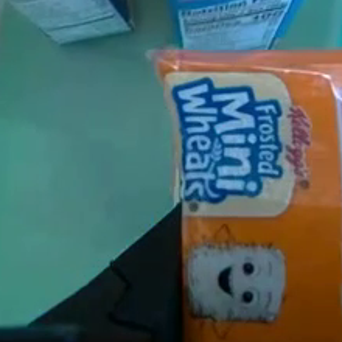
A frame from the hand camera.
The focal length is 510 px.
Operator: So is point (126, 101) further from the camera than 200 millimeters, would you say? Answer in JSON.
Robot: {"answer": true}
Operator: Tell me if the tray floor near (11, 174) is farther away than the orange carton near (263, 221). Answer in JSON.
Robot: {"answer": true}
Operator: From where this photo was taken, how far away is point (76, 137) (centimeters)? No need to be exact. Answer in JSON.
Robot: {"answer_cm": 25}
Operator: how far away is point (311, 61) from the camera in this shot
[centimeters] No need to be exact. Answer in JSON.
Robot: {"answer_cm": 8}
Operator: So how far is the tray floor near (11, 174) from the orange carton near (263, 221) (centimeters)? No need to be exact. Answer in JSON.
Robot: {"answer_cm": 20}
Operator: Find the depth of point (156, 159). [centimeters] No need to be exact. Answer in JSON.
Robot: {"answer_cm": 25}
